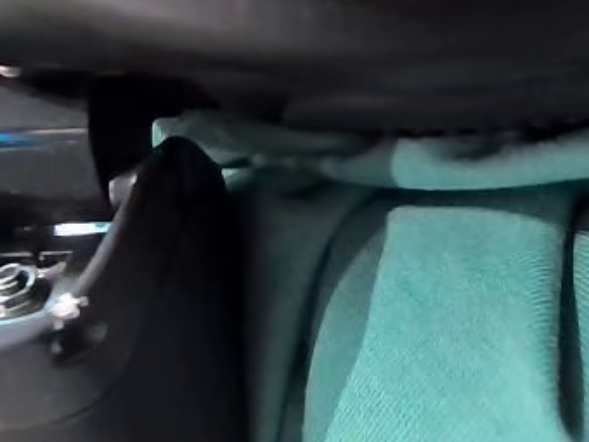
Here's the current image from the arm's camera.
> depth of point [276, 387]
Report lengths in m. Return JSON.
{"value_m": 0.074}
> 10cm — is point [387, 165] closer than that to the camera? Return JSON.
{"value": true}
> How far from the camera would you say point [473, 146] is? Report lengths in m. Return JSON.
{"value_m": 0.066}
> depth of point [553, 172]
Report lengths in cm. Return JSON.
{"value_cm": 6.4}
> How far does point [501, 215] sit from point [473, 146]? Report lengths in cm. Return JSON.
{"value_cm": 0.9}
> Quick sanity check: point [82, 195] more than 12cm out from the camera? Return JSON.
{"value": false}
